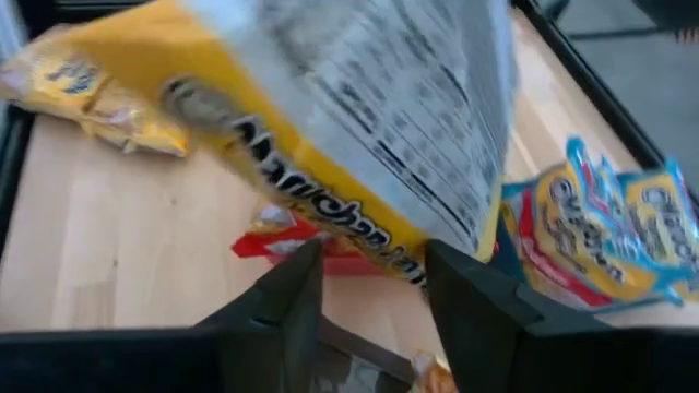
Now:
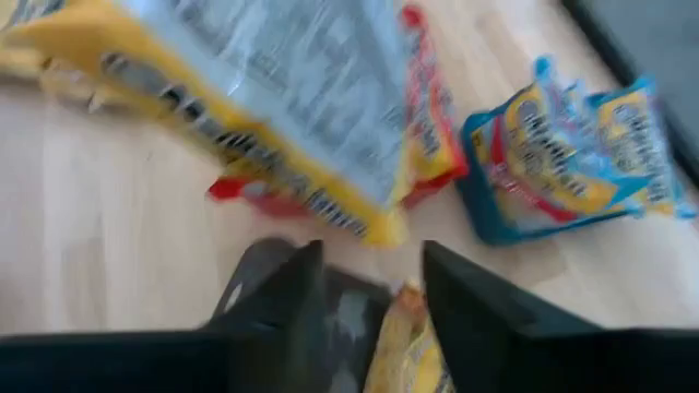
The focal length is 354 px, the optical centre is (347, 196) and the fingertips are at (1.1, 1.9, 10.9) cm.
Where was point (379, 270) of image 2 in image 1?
[398, 342]
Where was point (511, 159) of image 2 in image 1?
[541, 235]
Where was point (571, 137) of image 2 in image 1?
[606, 217]
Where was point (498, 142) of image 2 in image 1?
[528, 216]
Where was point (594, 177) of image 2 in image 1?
[633, 262]
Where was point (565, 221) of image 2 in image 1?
[599, 305]
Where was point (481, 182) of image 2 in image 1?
[511, 255]
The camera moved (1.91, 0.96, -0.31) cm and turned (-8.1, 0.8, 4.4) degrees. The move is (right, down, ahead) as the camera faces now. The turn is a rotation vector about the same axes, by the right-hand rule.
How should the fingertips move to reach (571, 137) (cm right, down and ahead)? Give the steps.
In image 1: (606, 217)
Lens distortion: small
Corrected for the turn = (606, 217) rotated by (8.1, -0.8, -4.4) degrees = (599, 147)
Shift in x = 599 - 571 = 28 px
Pixels from centre = 599 - 347 = 252 px
Depth = (focal length * move right - pixels from centre * move ahead) / shift = (354 * 1.91 - 252 * (-0.31)) / 28 = (676.14 - (-78.12)) / 28 = 754.26 / 28 = 26.9 cm
Right of the camera ~ 17.2 cm
Down from the camera ~ -4.6 cm
Offset = (right, down, depth) - fingertips = (17.2, -4.6, 26.9) - (1.1, 1.9, 10.9) = (16.1, -6.5, 16.0) cm
If I closed now, would that point be between the fingertips? no
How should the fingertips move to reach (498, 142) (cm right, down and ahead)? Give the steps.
In image 1: (528, 216)
Lens distortion: small
Corrected for the turn = (528, 216) rotated by (8.1, -0.8, -4.4) degrees = (522, 152)
Shift in x = 522 - 498 = 24 px
Pixels from centre = 522 - 347 = 175 px
Depth = (focal length * move right - pixels from centre * move ahead) / shift = (354 * 1.91 - 175 * (-0.31)) / 24 = (676.14 - (-54.25)) / 24 = 730.39 / 24 = 30.4 cm
Right of the camera = (x - centre x) * depth / focal length = (498 - 347) * 30.4 / 354 = 13.0 cm
Down from the camera = (y - centre y) * depth / focal length = (142 - 196) * 30.4 / 354 = -4.6 cm
Offset = (right, down, depth) - fingertips = (13.0, -4.6, 30.4) - (1.1, 1.9, 10.9) = (11.9, -6.5, 19.5) cm
If I closed now, would that point be between the fingertips? no
